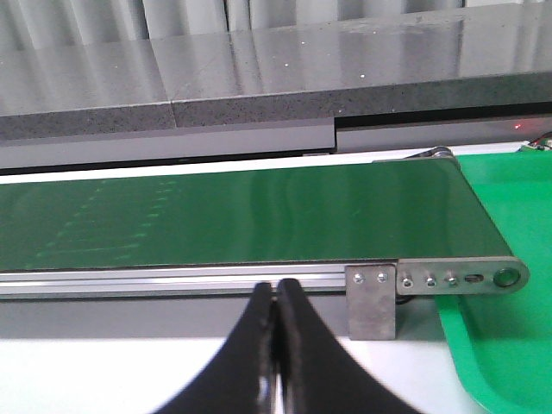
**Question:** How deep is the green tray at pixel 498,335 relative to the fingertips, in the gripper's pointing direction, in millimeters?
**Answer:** Approx. 153 millimeters

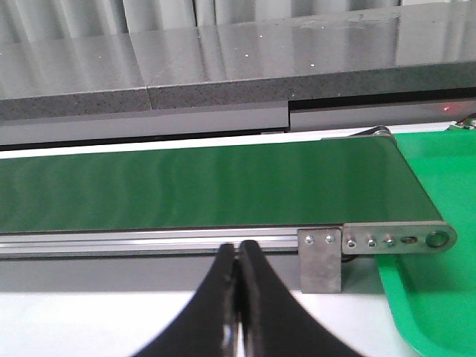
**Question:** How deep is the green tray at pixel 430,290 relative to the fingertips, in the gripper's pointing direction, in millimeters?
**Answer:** Approx. 151 millimeters

